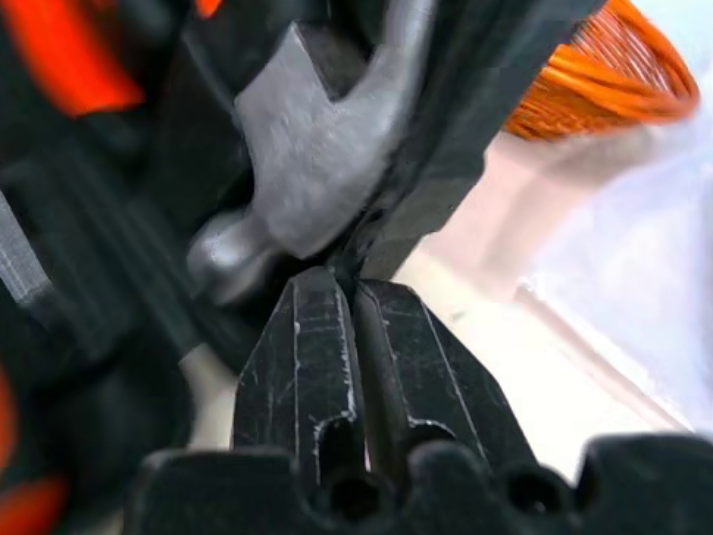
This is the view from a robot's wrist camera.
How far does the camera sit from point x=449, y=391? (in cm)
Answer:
7.2cm
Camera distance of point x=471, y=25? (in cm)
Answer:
8.9cm
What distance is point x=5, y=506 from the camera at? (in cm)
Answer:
11.0cm
